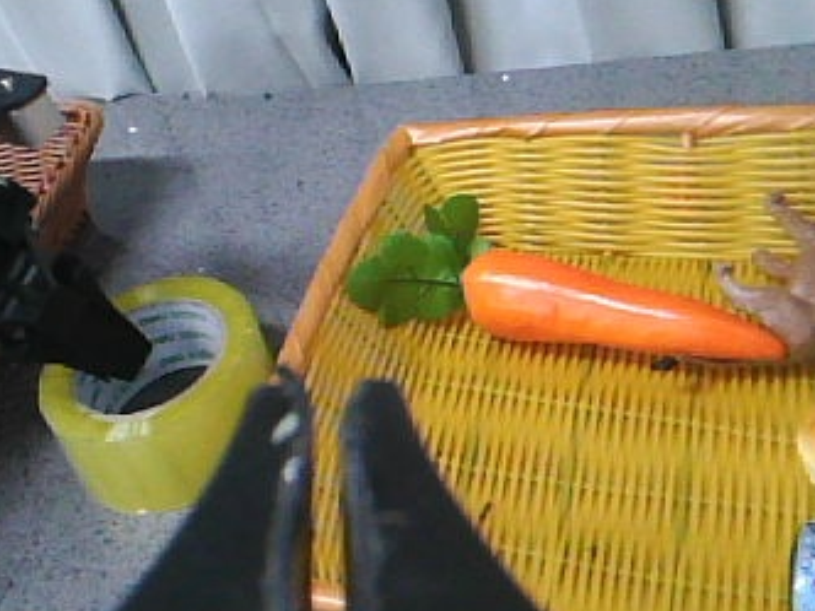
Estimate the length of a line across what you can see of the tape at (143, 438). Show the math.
Real span ~ 10.9 cm
Edges: (78, 472), (252, 309)
Span in pixels = sqrt((252 - 78)**2 + (472 - 309)**2) = 238 px
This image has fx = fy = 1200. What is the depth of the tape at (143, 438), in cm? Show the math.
Depth = focal length * real span / span in pixels = 1200 * 10.9 / 238 = 55.0 cm
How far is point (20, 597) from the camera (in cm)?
53.7
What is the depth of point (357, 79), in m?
0.812
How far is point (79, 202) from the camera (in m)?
0.747
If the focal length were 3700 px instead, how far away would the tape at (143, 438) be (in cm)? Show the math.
Depth = focal length * real span / span in pixels = 3700 * 10.9 / 238 = 169.5 cm
